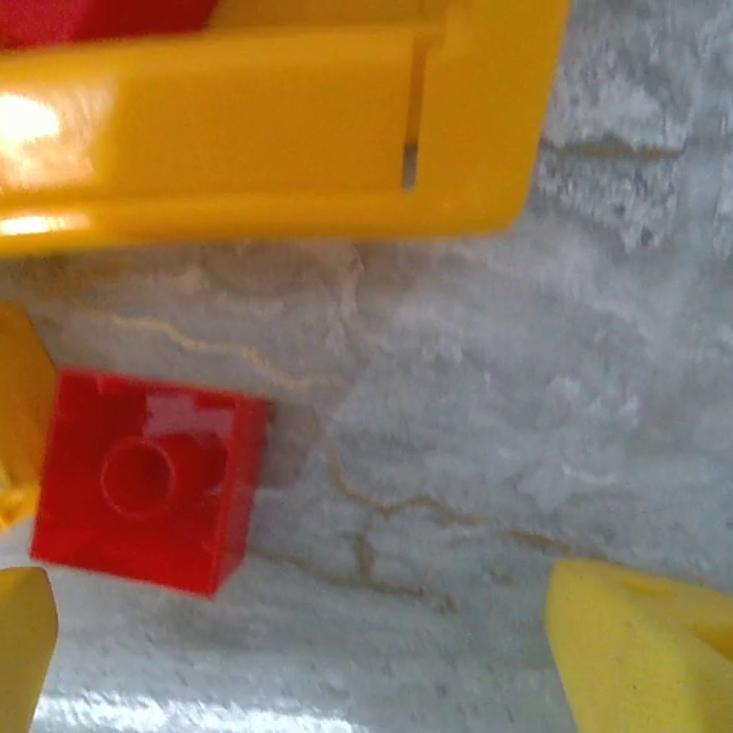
Q1. Vertically in the frame, which direction is the loose red lego at (150, 478) from the orange container at (185, 122): down or up?
A1. Down.

Q2. In which horizontal direction in the image should the gripper be moved to increase its clearance from the orange container at (185, 122)?
A2. Right.

Q3. Would the fingertips end up beyond the orange container at (185, 122) if the gripper moved forward exactly 3.5 cm?
A3. Yes.

